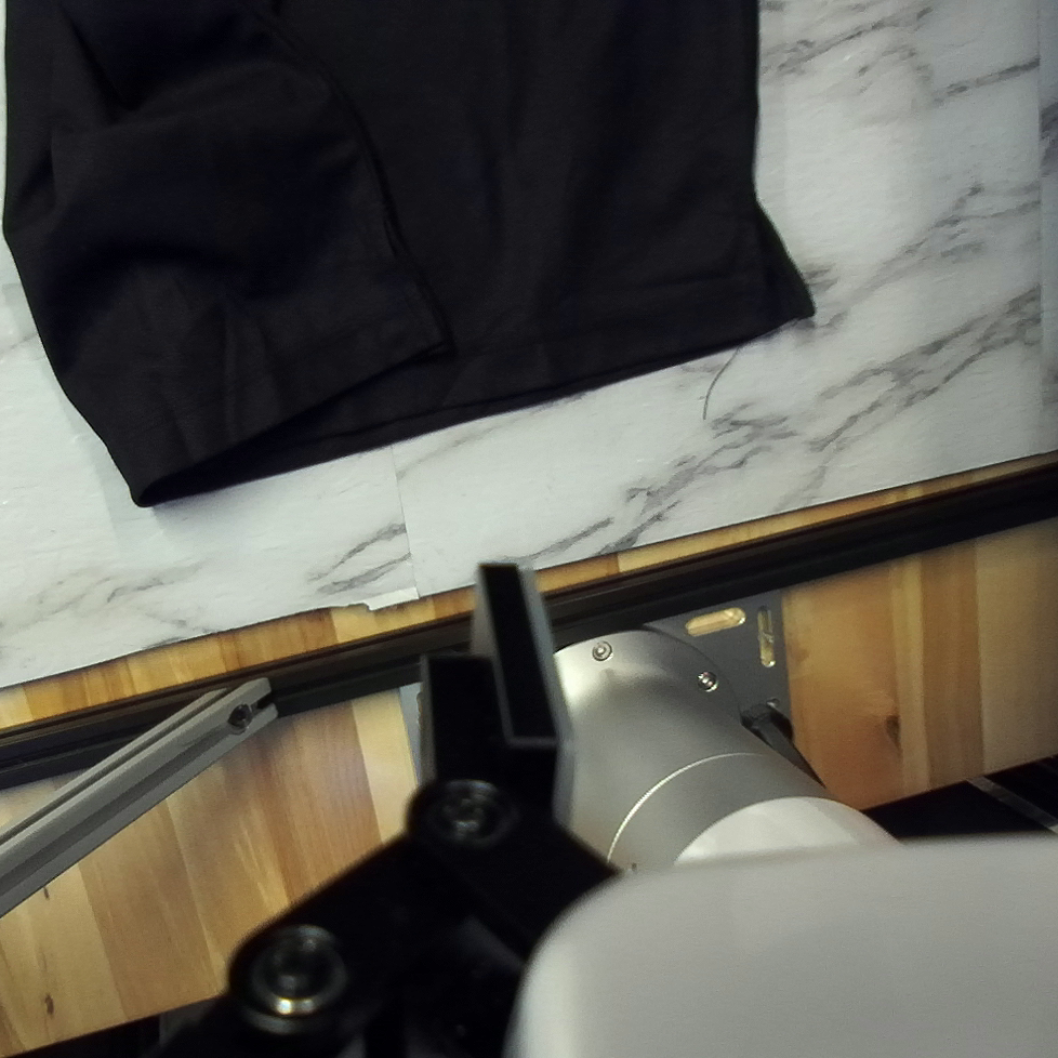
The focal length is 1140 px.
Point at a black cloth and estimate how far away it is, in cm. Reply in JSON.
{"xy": [383, 216], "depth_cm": 45.0}
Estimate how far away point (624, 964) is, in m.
0.073
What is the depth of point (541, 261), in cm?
47.0
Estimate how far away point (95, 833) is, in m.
0.412
